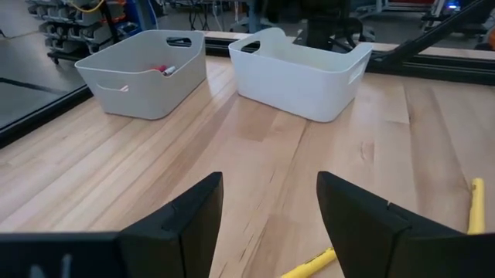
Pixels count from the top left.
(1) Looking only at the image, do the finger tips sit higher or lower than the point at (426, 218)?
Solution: higher
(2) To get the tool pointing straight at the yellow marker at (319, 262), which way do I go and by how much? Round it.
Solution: 2 inches right, then 4 inches down
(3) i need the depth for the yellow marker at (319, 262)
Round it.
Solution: 8 inches
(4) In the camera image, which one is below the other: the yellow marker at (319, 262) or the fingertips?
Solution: the yellow marker at (319, 262)
